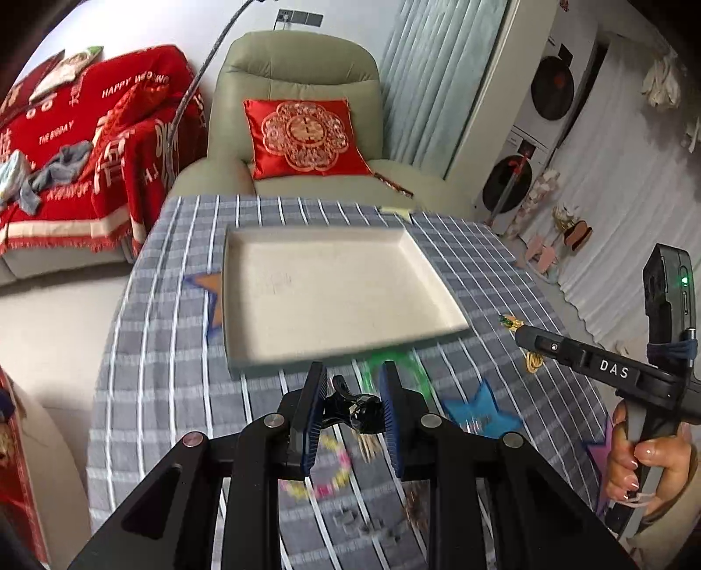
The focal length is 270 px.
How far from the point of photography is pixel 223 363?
0.810 ft

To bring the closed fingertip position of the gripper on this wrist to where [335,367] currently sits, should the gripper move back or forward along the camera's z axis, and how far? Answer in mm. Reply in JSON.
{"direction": "forward", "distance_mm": 147}

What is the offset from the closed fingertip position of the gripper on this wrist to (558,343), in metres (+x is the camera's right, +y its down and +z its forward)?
(0.152, -0.003, 0.026)

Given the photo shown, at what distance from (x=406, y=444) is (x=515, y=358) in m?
0.369

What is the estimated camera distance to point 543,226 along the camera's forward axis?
1815 millimetres

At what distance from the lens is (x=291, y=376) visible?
0.849 feet

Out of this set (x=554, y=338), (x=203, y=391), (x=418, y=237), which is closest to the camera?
(x=554, y=338)

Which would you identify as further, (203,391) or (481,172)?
(481,172)

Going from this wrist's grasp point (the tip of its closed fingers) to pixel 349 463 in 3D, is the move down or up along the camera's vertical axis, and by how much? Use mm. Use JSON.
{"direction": "down", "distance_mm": 112}

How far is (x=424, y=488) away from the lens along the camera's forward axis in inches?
8.15

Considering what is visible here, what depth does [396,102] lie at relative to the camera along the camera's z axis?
110.5 centimetres

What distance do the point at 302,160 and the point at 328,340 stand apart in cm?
70.9

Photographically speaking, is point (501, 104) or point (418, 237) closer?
point (418, 237)

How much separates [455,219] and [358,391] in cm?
50.9

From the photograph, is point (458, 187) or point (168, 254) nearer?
point (168, 254)

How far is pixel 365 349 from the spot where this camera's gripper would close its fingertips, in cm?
13.9

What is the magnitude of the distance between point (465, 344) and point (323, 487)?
25.8 centimetres

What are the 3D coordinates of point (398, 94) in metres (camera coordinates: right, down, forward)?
(0.229, -1.053, 1.078)

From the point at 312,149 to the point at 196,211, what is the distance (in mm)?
542

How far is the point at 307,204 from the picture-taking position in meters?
0.488

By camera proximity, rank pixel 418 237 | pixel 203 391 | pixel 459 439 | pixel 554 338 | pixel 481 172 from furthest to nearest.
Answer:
pixel 481 172
pixel 418 237
pixel 203 391
pixel 554 338
pixel 459 439

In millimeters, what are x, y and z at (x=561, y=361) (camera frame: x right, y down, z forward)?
(152, 45, 151)

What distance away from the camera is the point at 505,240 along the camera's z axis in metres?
1.999

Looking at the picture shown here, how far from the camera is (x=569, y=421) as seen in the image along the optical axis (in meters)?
0.289

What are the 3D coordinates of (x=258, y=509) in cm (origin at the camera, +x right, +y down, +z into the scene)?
(-2.0, 4.3, 4.1)

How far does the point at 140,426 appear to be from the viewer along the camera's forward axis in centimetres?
17.5

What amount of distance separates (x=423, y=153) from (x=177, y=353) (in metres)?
1.178
